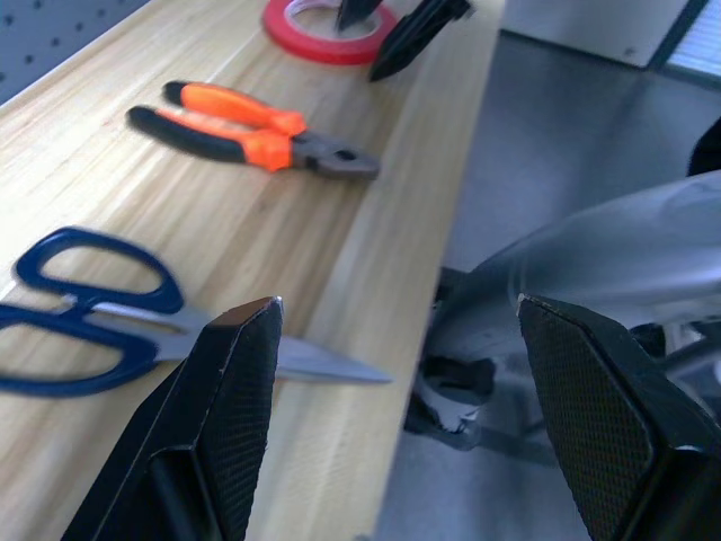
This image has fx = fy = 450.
### depth from camera for the point at [460, 362]
Options: 477 mm | 319 mm | 214 mm | 143 mm
477 mm

### depth from camera for the point at [401, 35]
Options: 211 mm | 139 mm | 322 mm
322 mm

### depth from camera for the point at [630, 367]
Options: 67 mm | 142 mm
67 mm

### depth from camera for the point at [194, 26]
Options: 358 mm | 746 mm | 172 mm | 83 mm
358 mm

### depth from camera for the point at [340, 187]
Options: 267 mm | 128 mm
267 mm

### depth from camera for the point at [252, 342]
Options: 84 mm | 150 mm
84 mm

### Can you tell if the point at [363, 440] is more than 80 mm away from the camera?
Options: No | Yes
Yes

